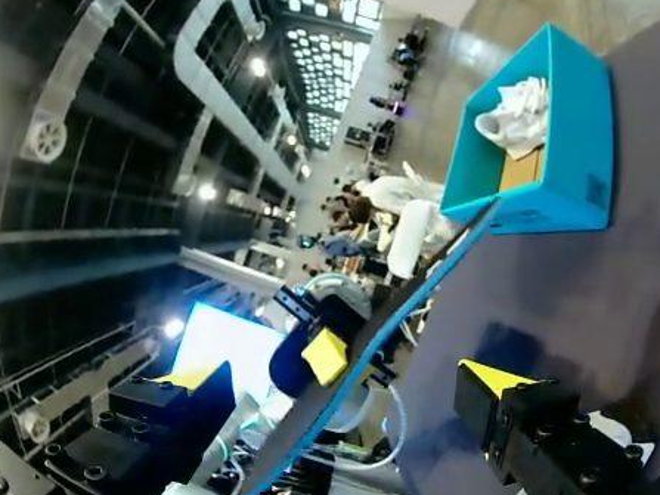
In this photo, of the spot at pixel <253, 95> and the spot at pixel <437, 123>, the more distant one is the spot at pixel <253, 95>.
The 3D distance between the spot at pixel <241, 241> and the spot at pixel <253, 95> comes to 3.78 meters.
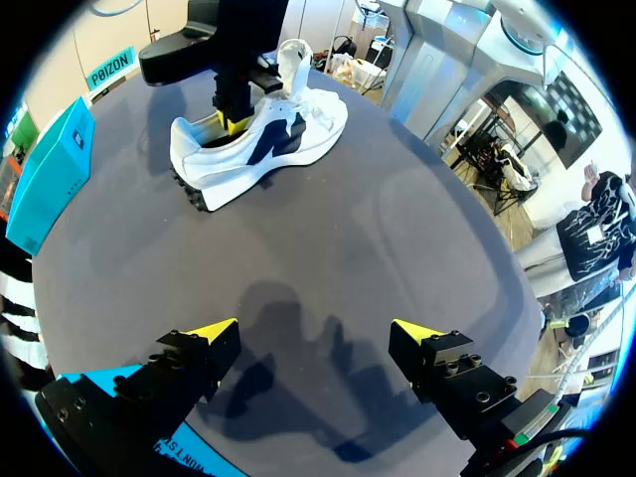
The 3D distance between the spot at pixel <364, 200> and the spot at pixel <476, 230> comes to 0.25 meters.
